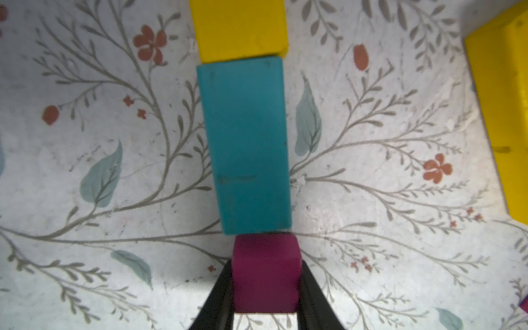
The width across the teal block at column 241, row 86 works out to three centimetres.
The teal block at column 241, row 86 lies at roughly six centimetres from the camera.
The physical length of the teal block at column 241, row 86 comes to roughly six centimetres.
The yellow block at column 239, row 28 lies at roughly six centimetres from the camera.
